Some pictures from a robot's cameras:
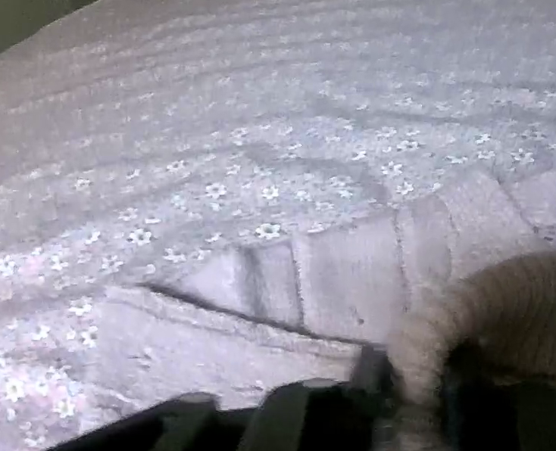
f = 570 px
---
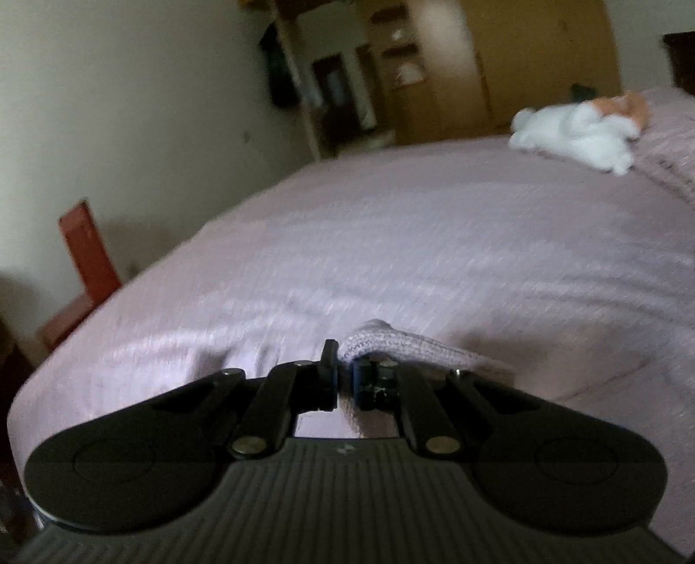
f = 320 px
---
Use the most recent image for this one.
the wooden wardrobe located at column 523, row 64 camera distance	74 in
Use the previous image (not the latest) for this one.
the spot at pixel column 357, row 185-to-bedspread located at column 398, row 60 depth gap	5 in
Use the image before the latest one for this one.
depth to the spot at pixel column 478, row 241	9 in
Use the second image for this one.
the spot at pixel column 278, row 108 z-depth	110 in
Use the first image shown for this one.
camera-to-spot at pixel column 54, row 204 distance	14 in
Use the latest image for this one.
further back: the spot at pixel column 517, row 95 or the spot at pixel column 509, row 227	the spot at pixel column 517, row 95
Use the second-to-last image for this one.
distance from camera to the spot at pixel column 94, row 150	16 in
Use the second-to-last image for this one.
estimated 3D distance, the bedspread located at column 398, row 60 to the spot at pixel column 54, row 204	11 in
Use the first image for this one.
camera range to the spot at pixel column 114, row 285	10 in
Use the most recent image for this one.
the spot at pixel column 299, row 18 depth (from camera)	113 in
